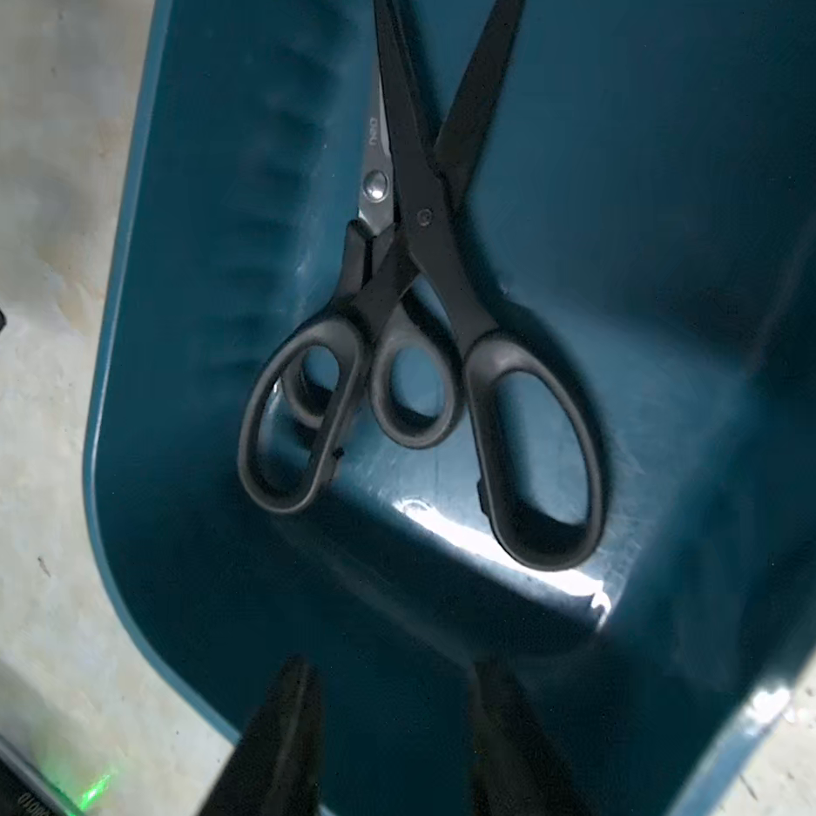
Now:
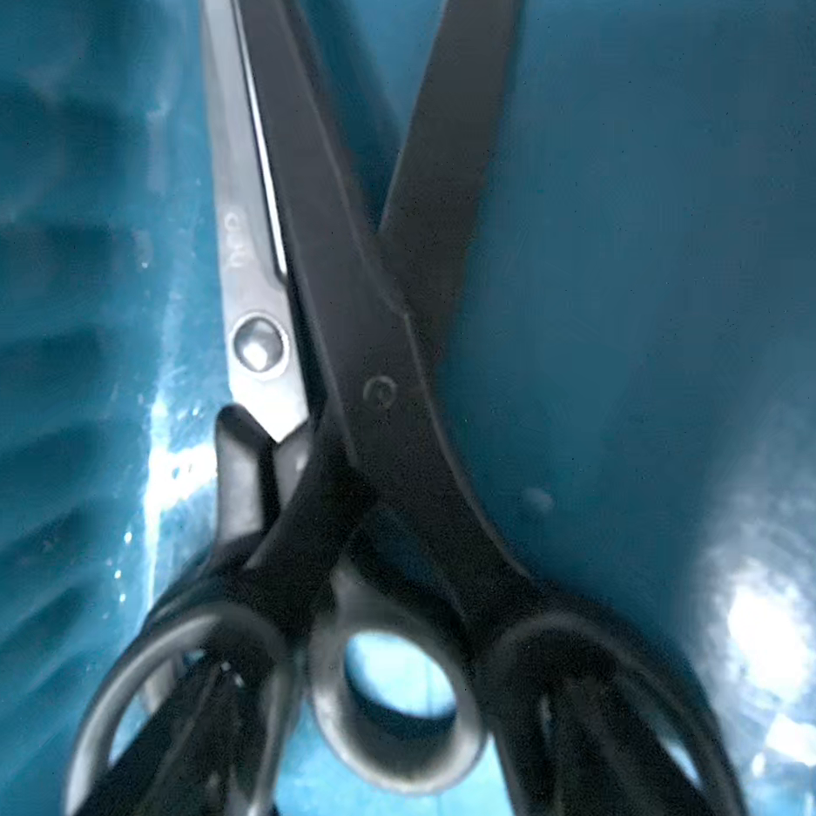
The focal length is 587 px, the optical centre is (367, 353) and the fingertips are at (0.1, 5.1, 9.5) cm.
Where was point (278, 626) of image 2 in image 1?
[361, 335]
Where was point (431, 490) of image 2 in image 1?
[446, 271]
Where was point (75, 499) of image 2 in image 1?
[273, 263]
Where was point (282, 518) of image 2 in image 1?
[372, 279]
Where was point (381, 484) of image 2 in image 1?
[421, 265]
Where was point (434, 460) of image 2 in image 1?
[448, 254]
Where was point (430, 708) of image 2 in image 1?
[435, 401]
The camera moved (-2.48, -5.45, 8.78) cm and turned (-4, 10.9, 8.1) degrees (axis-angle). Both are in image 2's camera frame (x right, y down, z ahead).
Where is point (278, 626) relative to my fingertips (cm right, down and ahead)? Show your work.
In image 1: (361, 335)
Lens distortion: small
Without the rotation = (361, 335) rotated by (4, -10.9, -8.1) degrees = (242, 302)
Disparity in y = 302 - 626 = -324 px
Pixels from centre = 302 - 353 = -51 px
Depth = (focal length · move down - pixels from centre · move ahead) / disparity = (587 · (-5.45) - (-51) · 8.78) / (-324) = (-3199.15 - (-447.78)) / (-324) = -2751.37 / (-324) = 8.5 cm
Right of the camera ≈ -1.3 cm
Down from the camera ≈ 3.7 cm
Offset = (right, down, depth) - fingertips = (-1.3, 3.7, 8.5) - (0.1, 5.1, 9.5) = (-1.4, -1.4, -1.0) cm
Would closing now pinch that exact spot? maybe
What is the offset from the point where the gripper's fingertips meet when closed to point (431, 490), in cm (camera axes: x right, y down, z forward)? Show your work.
In image 1: (446, 271)
Lens distortion: small, but non-square pixels can throw off triangulation
Estimated depth ≈ 8.2 cm
Right of the camera = (x - centre x) · depth / focal length = (431 - 367) · 8.2 / 587 = 0.9 cm
Down from the camera = (y - centre y) · depth / focal length = (490 - 353) · 8.2 / 587 = 1.9 cm
Offset = (right, down, depth) - fingertips = (0.9, 1.9, 8.2) - (0.1, 5.1, 9.5) = (0.8, -3.2, -1.3) cm
Would closing now pinch that exact spot? no
